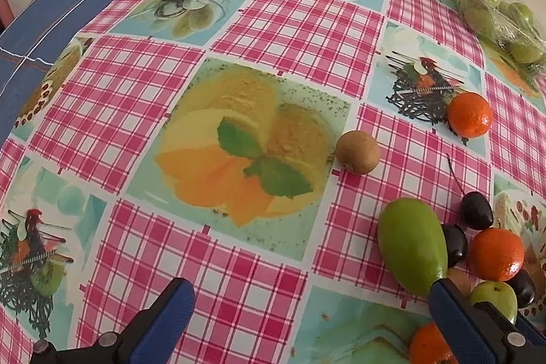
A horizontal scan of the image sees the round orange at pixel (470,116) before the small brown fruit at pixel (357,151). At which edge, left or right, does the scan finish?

Left

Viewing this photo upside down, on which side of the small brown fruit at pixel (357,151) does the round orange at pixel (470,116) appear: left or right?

Left

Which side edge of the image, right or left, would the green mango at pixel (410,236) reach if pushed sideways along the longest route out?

Left

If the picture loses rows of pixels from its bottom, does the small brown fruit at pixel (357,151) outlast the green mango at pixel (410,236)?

Yes

